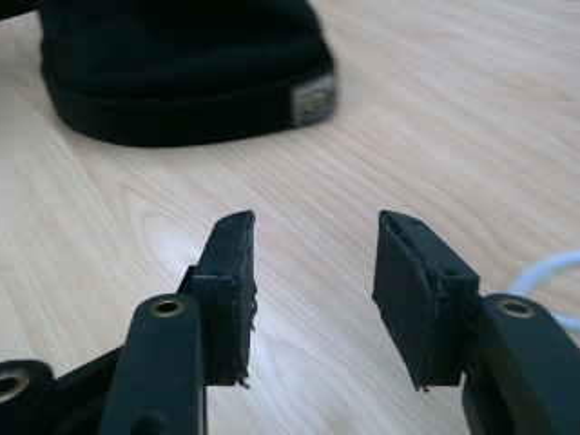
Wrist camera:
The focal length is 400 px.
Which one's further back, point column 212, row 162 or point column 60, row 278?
Point column 212, row 162 is more distant.
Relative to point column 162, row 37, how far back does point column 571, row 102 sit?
by 0.045 m
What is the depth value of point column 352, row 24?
Maybe 0.363 m.
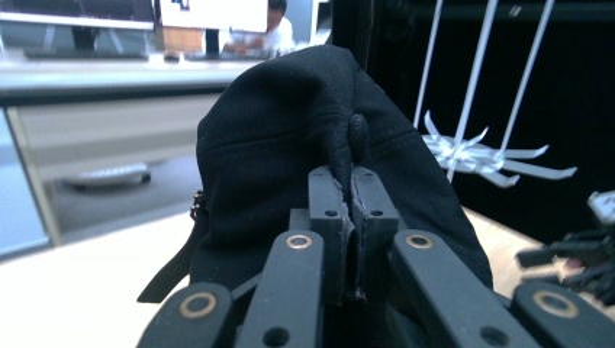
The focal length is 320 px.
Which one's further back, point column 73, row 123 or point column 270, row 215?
Point column 73, row 123 is more distant.
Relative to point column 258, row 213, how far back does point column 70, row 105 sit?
by 1.002 m
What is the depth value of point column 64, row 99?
Maybe 1.113 m.
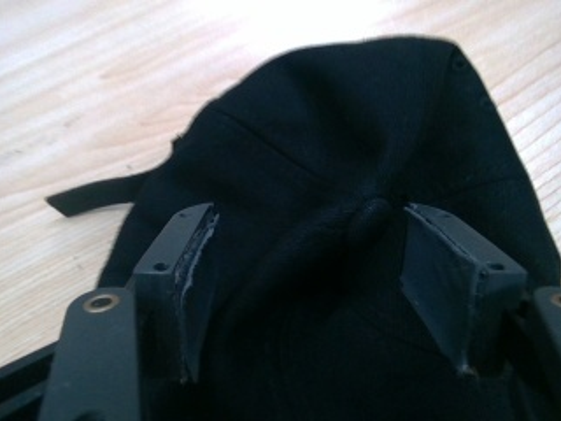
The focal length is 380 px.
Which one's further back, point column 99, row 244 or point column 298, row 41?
Point column 298, row 41 is more distant.
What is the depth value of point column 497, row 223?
Maybe 0.133 m.
